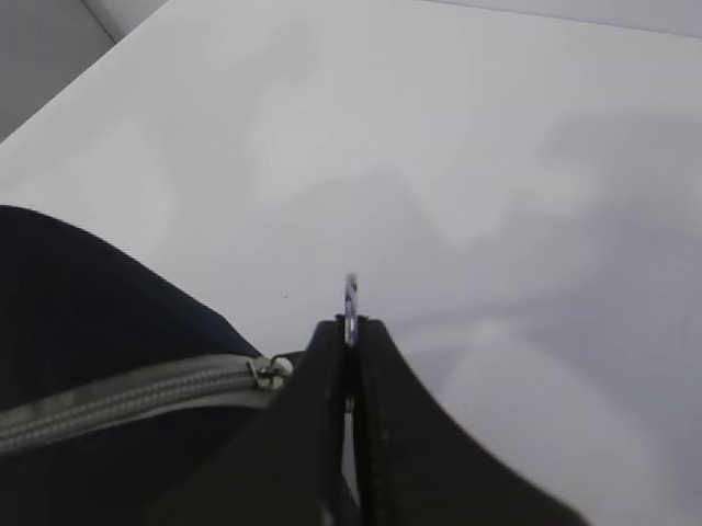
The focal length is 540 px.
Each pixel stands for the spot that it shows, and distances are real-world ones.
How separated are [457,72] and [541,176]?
13.2 cm

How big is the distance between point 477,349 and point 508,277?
0.155 feet

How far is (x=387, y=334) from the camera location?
107 millimetres

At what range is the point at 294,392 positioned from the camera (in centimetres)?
8.7

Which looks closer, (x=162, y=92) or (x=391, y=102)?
(x=391, y=102)

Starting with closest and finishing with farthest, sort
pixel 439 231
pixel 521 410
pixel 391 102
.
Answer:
pixel 521 410 → pixel 439 231 → pixel 391 102

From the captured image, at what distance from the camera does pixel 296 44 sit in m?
0.528

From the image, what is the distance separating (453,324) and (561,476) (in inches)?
3.58

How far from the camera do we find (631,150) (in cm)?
33.6

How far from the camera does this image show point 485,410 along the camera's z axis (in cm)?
27.1

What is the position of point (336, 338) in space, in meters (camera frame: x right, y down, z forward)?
(-0.003, 0.019, 0.105)

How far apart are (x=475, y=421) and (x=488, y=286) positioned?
7.8 centimetres

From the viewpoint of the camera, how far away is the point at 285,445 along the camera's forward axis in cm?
7.2

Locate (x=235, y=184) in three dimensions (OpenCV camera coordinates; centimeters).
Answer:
(-9.5, -4.6, 43.4)

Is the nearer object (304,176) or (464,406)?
(464,406)

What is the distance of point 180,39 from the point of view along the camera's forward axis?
2.004 feet

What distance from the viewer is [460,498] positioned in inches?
2.36

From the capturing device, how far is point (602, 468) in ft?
0.792

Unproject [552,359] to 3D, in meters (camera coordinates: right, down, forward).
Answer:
(0.102, 0.060, 0.276)

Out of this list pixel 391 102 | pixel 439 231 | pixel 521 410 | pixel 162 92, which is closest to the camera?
pixel 521 410

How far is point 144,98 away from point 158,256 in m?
0.231

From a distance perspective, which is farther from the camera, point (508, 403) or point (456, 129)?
point (456, 129)

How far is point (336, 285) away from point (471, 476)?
11.10 inches
